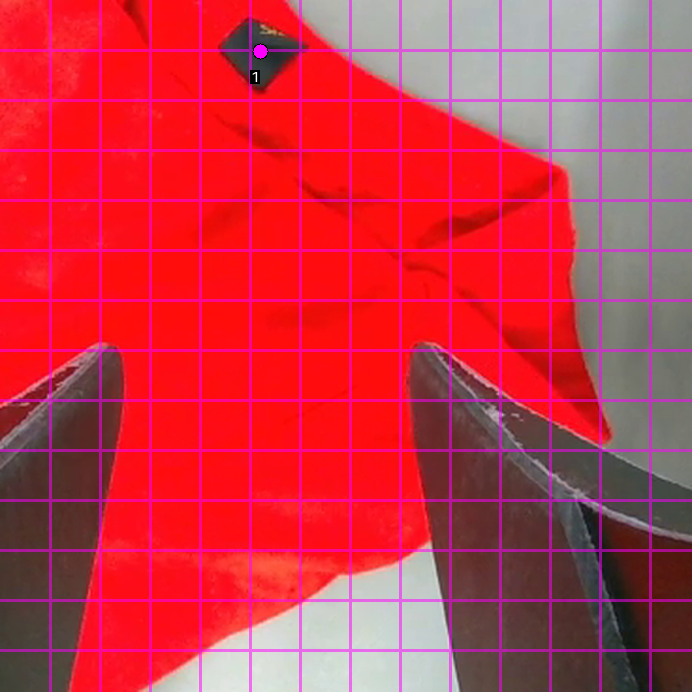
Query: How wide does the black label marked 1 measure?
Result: 1.6 centimetres
